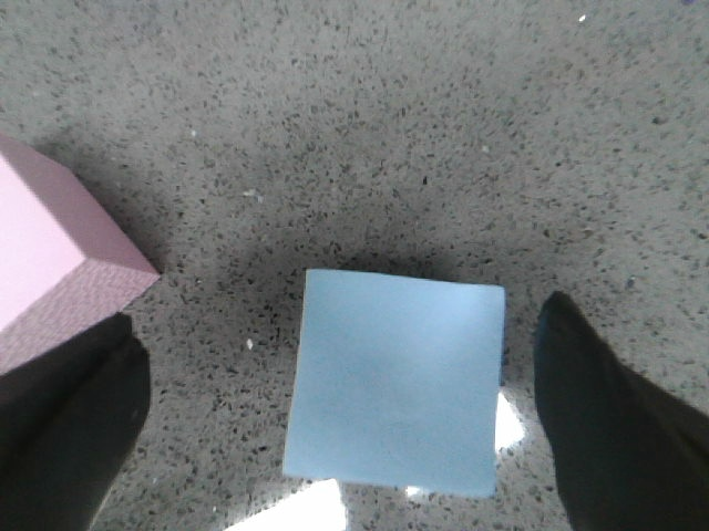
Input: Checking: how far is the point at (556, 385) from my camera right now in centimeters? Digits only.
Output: 9.4
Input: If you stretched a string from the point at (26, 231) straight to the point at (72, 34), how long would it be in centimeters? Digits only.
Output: 12.1
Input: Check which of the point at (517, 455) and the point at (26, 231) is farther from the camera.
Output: point at (517, 455)
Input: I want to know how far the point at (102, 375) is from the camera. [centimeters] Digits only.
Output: 8.1
